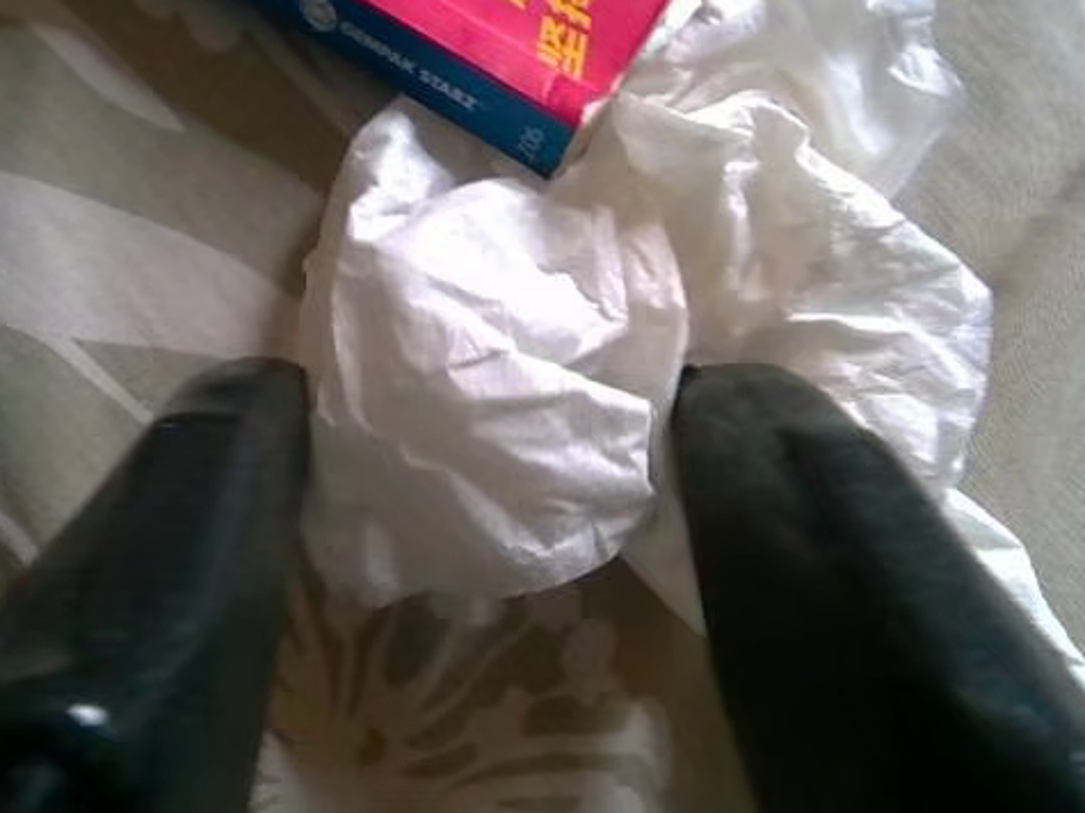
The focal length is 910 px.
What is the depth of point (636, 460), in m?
0.097
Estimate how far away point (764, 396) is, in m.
0.096
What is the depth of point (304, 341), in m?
0.112
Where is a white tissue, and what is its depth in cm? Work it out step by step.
Location: (503, 327)
Opposite edges: (308, 274), (961, 266)
Span in the image = sqrt((961 - 308)^2 + (274 - 266)^2) = 653 px
True span: about 7.5 cm
Depth = focal length * true span / span in the image = 910 * 7.5 / 653 = 10.5 cm
